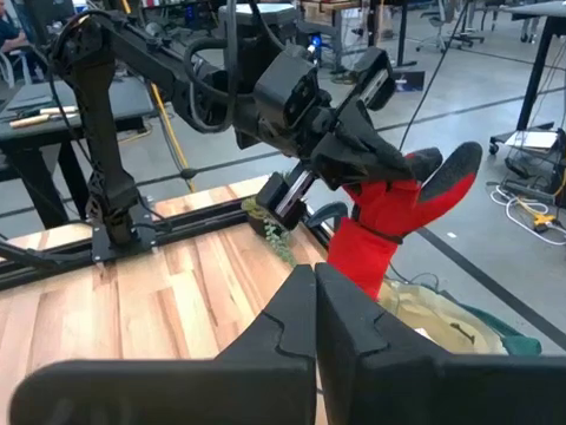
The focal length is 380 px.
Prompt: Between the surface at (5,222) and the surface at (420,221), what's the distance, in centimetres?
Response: About 295.0 centimetres, straight-line.

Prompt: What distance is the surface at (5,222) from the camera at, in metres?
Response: It's about 2.519 metres away.

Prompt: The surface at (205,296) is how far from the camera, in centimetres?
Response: Approximately 66.0 centimetres.

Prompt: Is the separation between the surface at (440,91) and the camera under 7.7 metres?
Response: Yes

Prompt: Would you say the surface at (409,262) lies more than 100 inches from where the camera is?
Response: No

